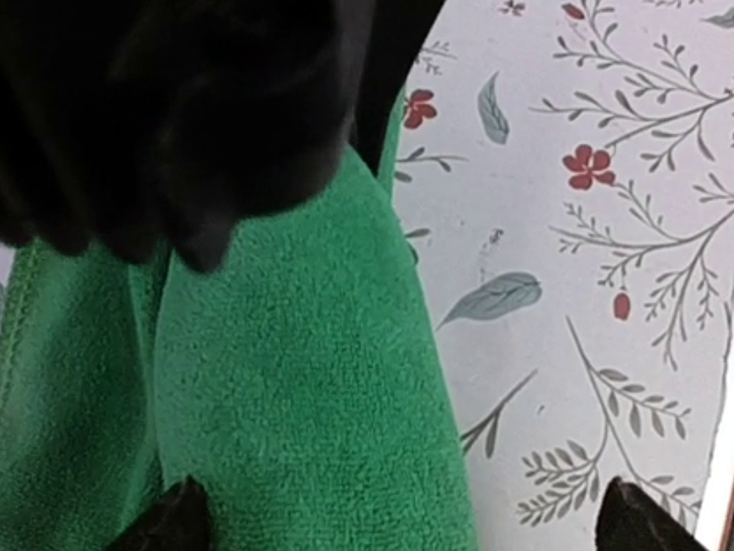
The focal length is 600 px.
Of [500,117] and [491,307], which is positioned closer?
[491,307]

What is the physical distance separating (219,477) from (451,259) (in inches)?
3.86

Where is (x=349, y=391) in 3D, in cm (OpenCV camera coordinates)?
(-0.3, 2.0, 10.5)

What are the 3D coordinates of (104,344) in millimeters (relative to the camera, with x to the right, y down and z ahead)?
(-67, 19, 145)

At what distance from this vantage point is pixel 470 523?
0.106m

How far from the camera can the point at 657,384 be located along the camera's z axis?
6.05 inches

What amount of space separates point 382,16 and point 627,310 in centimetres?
11.3

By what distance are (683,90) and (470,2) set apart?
0.092 meters

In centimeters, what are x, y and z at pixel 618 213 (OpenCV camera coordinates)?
(7.9, -1.8, 17.7)

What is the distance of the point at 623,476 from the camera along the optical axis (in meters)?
0.144

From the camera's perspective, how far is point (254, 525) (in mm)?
95

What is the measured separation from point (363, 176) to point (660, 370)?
102 mm

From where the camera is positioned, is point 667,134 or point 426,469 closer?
point 426,469

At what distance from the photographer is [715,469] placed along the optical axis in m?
0.142

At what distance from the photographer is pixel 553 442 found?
0.490 feet

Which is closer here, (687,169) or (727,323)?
(727,323)

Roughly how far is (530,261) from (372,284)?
75mm

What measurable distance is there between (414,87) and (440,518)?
0.149 meters

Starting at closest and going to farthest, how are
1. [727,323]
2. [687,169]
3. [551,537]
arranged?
[551,537] → [727,323] → [687,169]

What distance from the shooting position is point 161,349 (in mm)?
116

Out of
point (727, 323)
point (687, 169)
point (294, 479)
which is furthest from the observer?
point (687, 169)

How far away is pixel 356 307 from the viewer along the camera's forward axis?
11.0 centimetres

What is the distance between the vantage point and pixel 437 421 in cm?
10.9
